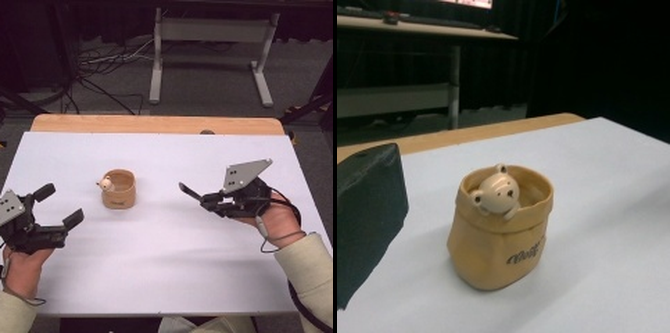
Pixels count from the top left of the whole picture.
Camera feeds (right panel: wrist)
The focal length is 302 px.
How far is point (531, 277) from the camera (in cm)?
26.6
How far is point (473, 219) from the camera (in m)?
0.221
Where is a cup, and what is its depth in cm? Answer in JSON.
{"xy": [502, 229], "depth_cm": 21.9}
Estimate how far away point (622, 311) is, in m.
0.247
